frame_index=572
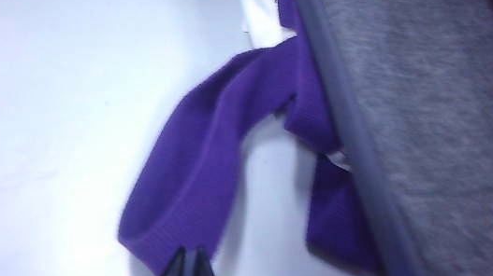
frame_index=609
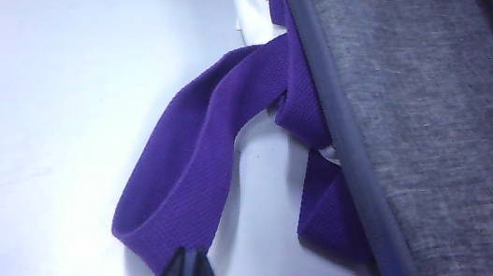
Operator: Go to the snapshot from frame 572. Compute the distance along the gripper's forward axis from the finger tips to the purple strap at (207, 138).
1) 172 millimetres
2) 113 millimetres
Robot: 2
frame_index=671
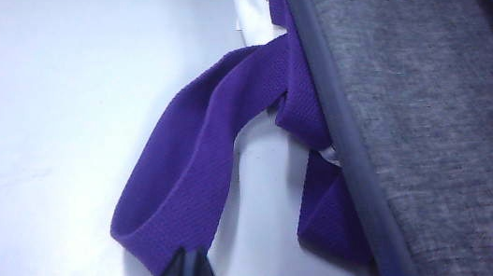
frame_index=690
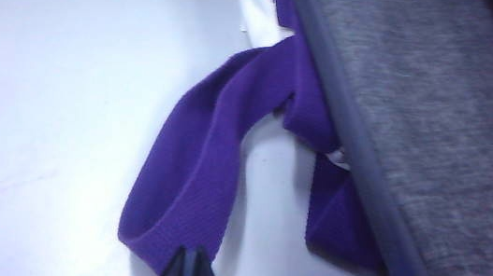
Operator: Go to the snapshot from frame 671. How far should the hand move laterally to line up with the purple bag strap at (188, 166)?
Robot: left by 13 millimetres
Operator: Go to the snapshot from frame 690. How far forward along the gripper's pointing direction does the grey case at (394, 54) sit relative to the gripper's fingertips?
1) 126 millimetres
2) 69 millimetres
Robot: 1
